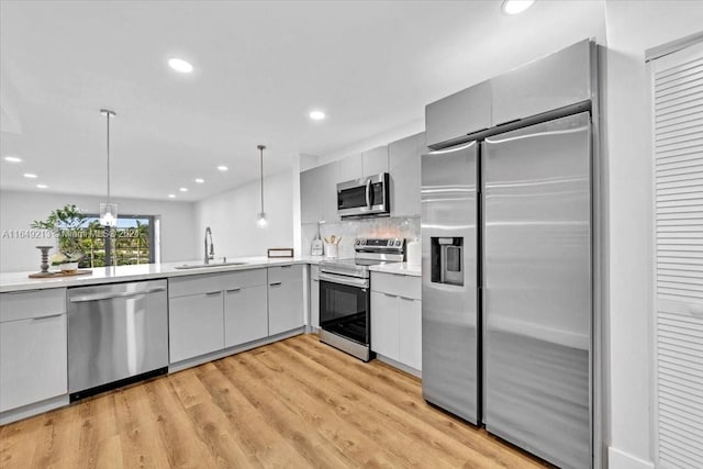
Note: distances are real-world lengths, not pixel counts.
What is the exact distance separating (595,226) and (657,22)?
943 millimetres

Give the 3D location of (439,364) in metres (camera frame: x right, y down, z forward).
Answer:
(0.62, 0.91, 2.11)

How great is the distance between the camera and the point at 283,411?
214cm

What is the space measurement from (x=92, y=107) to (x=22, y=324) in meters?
1.91

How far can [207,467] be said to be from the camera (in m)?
1.62

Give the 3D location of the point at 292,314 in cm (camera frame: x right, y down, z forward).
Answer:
(-73, 100, 372)

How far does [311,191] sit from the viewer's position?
418 cm

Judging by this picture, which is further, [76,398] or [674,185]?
[76,398]

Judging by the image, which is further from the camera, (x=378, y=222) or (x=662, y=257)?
(x=378, y=222)

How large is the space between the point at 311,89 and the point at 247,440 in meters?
2.58

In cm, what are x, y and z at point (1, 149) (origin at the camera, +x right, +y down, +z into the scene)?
(-445, -108, 382)

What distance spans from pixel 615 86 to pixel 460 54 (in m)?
0.94

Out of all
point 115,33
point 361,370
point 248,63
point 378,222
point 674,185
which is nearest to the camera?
point 674,185

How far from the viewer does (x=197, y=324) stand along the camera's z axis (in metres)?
2.93

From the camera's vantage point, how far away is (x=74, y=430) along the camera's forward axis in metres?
1.96

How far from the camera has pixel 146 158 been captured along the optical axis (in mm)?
4512

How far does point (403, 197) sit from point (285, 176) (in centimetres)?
319

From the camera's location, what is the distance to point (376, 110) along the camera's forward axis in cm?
297

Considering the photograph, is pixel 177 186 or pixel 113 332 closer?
pixel 113 332

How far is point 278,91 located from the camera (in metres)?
2.53

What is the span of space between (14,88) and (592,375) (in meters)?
4.36

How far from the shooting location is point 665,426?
132 cm

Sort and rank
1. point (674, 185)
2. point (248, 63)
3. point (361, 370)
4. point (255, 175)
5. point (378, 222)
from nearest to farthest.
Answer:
1. point (674, 185)
2. point (248, 63)
3. point (361, 370)
4. point (378, 222)
5. point (255, 175)
